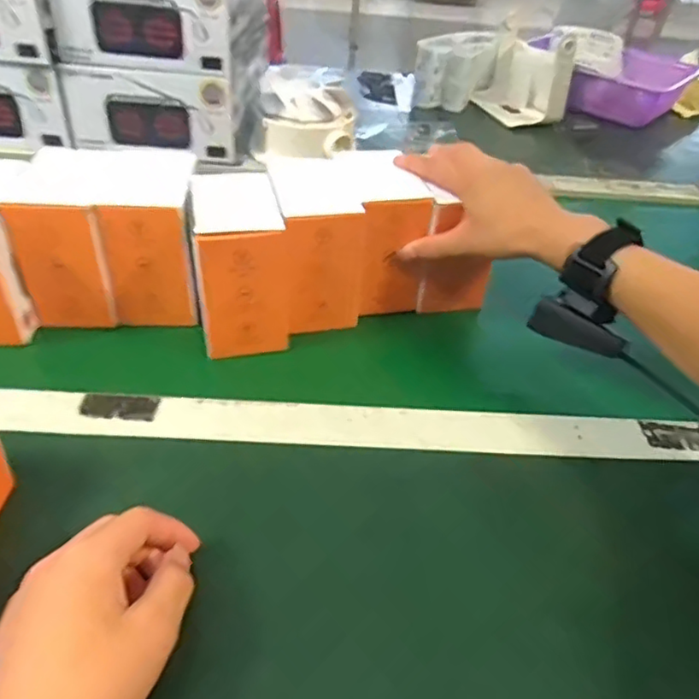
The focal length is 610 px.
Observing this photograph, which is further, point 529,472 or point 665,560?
point 529,472

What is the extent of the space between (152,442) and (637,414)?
368 millimetres

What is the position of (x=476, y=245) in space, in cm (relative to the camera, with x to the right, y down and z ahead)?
(9.8, -8.0, 47.1)

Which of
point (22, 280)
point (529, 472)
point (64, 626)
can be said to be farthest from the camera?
point (22, 280)

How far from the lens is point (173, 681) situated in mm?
288

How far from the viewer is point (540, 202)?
1.395 ft

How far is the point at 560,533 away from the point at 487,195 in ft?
0.80

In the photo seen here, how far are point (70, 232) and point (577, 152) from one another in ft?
2.31

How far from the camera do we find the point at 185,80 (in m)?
0.68

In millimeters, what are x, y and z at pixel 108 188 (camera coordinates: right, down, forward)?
(-178, -119, 450)

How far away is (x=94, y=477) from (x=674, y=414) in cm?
41.6

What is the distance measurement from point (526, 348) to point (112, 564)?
0.38m

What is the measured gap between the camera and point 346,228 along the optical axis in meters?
0.46

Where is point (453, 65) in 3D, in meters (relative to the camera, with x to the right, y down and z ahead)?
(0.154, -0.420, 0.902)

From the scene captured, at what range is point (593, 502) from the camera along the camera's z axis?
40.2 cm

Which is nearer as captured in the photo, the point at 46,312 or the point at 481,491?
the point at 481,491

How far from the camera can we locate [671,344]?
394 mm

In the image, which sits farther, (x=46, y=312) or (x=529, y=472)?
(x=46, y=312)

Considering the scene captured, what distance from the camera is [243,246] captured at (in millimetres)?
431

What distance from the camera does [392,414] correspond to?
44.3 centimetres

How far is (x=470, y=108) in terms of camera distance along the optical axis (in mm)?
938

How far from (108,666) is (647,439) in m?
0.37

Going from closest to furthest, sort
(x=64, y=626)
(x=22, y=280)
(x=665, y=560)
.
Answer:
(x=64, y=626) < (x=665, y=560) < (x=22, y=280)
